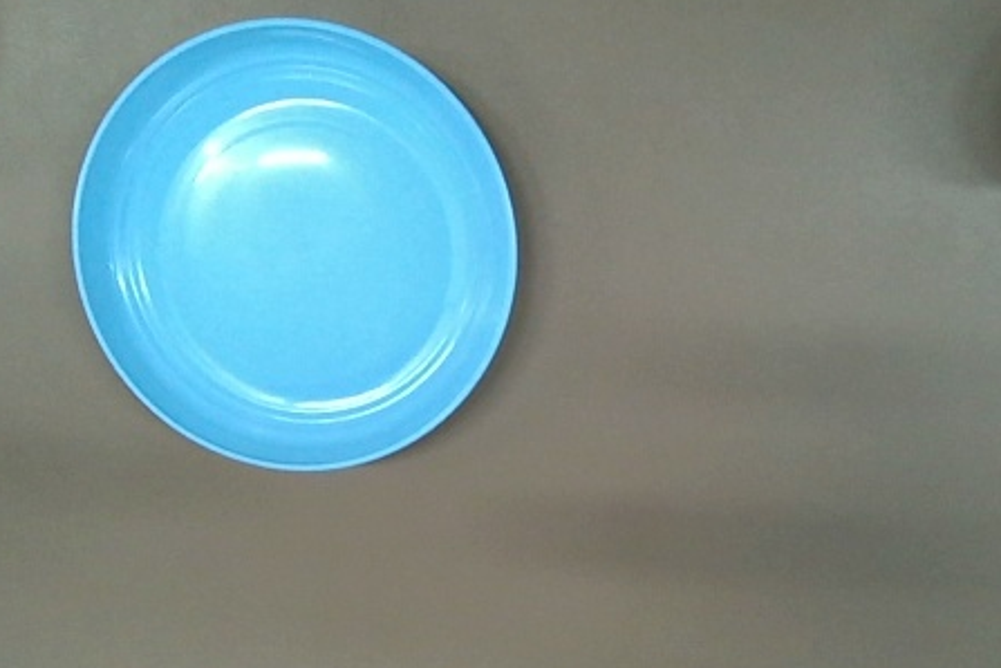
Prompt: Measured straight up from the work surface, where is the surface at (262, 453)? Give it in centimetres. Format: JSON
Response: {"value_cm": 1.8}

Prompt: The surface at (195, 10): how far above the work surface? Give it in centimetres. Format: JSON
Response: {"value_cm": 0.0}

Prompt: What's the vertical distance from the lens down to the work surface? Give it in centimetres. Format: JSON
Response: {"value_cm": 41.0}

